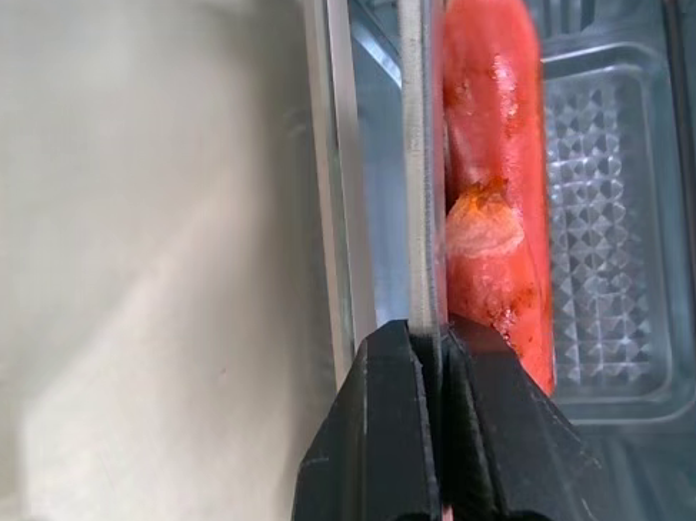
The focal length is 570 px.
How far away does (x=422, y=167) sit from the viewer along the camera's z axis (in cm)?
9.3

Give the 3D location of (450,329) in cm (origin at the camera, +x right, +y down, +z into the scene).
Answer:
(1.7, 1.1, 9.0)

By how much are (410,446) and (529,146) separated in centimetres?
6.9

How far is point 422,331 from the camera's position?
0.285 ft

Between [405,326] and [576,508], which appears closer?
[576,508]

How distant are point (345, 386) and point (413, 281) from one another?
0.077 ft

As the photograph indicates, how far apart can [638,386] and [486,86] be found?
10.92 inches

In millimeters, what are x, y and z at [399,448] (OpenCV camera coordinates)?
(6, 21, 60)

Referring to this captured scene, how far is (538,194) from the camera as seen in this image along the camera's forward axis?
10.8cm

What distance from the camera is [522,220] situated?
0.103 meters

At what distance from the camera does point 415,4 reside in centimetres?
9.6

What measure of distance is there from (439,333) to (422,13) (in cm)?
5.4

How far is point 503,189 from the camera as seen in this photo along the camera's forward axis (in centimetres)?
10.4

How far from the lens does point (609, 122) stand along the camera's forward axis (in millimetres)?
336

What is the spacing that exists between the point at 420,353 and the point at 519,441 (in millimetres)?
27

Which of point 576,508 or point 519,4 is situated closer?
point 576,508

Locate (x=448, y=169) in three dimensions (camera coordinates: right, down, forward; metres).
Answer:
(0.019, -0.017, 0.107)

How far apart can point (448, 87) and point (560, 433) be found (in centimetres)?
6.8

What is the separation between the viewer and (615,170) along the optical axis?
1.104 feet

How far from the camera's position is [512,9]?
0.348 feet
